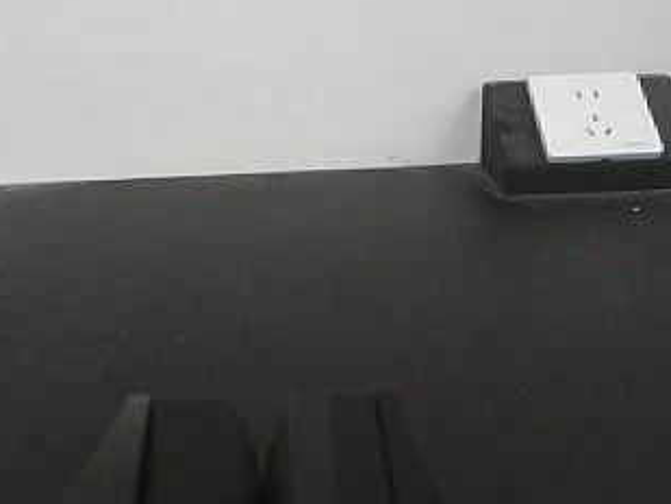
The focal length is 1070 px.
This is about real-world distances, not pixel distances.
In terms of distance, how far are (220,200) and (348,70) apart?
147 millimetres

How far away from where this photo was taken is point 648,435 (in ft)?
1.60

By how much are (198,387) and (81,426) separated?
0.06 meters

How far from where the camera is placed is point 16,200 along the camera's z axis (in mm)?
804

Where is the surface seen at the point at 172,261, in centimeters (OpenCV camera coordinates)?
(-10.5, 0.6, 68.4)

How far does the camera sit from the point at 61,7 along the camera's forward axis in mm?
796

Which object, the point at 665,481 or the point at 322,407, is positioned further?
the point at 665,481

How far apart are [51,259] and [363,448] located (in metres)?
0.62

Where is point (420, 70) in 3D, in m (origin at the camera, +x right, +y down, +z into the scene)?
(0.066, -0.143, 0.840)

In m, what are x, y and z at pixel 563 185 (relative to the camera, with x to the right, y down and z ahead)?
(0.165, -0.049, 0.789)

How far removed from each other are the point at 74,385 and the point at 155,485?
45.0 centimetres

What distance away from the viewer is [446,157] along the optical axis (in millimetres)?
869

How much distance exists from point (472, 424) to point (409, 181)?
362 mm

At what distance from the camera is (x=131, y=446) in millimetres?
108

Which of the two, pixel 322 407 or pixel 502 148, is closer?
pixel 322 407

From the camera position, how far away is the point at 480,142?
2.805 feet

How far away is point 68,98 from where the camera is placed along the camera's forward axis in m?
0.82

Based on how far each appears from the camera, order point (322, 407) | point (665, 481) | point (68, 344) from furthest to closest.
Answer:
1. point (68, 344)
2. point (665, 481)
3. point (322, 407)

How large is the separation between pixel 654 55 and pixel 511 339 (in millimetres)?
377

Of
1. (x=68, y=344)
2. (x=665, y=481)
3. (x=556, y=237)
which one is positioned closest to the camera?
(x=665, y=481)

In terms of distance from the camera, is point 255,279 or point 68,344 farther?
point 255,279

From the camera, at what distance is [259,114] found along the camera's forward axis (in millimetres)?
842

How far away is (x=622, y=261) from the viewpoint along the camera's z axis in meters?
0.67
